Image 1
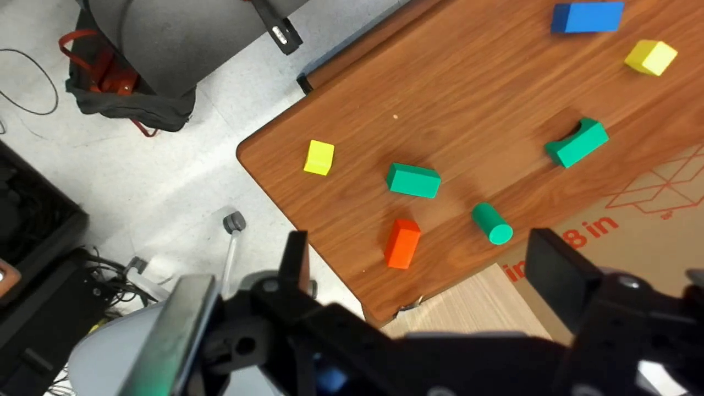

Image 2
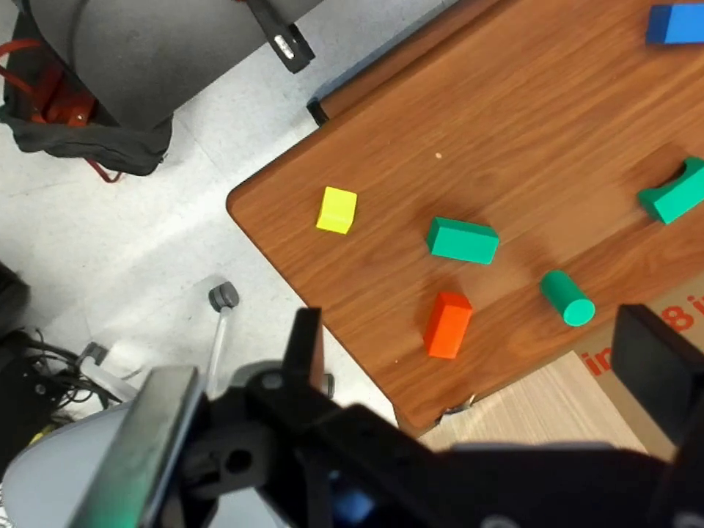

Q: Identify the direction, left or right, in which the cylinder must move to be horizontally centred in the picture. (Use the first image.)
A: left
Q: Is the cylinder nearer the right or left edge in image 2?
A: right
